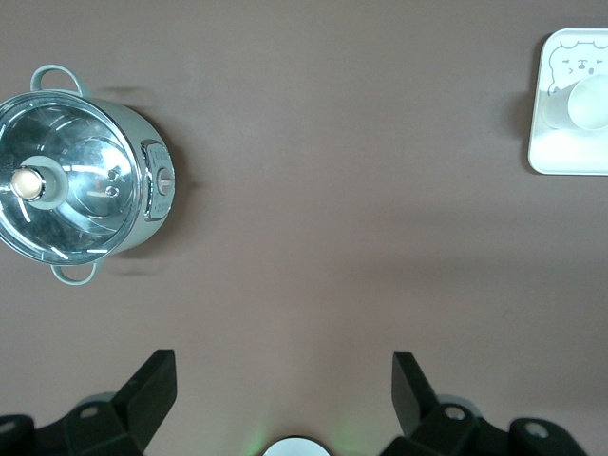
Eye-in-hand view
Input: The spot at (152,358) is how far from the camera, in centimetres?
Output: 14.0
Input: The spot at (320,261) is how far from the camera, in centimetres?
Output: 65.4
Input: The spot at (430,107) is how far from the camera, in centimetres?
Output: 60.0
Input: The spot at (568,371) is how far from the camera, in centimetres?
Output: 67.5
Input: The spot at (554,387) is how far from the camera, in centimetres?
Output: 68.1
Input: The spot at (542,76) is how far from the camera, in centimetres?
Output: 58.1
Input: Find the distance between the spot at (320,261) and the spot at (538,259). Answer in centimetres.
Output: 38.1
